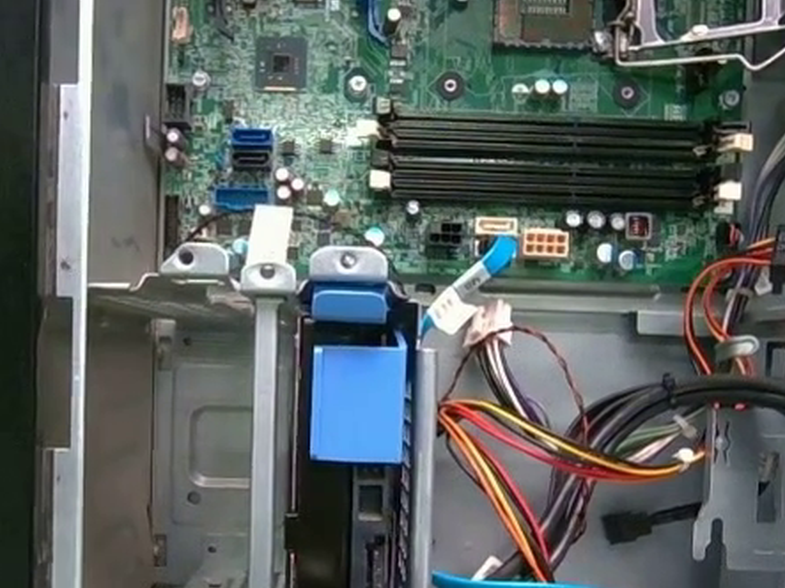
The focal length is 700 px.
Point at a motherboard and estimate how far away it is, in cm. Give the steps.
Position in the image: (427, 94)
Opposite edges: (164, 105), (740, 114)
Span in the image = √((740 − 164)² + (114 − 105)²) = 576 px
Real span ≈ 24.1 cm
Depth = focal length × real span / span in the image = 700 × 24.1 / 576 = 29.3 cm
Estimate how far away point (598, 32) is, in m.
0.291
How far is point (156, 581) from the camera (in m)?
0.303
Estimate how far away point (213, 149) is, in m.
0.293
